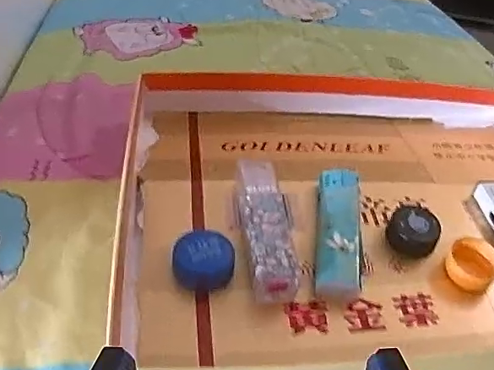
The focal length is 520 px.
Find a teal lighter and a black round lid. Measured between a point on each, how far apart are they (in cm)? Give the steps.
Teal lighter: pixel (338, 230), depth ≈ 26.2 cm
Black round lid: pixel (412, 230), depth ≈ 26.8 cm
Offset in the image plane ≈ 4.1 cm
Depth offset = 26.8 - 26.2 = 0.6 cm
Distance = sqrt(offset in the image plane^2 + depth offset^2) = sqrt(4.1^2 + 0.6^2) = 4.1 cm
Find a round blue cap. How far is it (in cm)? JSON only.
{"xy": [201, 259], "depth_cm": 23.9}
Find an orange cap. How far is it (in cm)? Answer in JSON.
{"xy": [471, 263], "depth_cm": 26.7}
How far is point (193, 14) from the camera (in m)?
0.517
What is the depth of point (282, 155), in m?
0.329
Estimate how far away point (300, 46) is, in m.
0.471
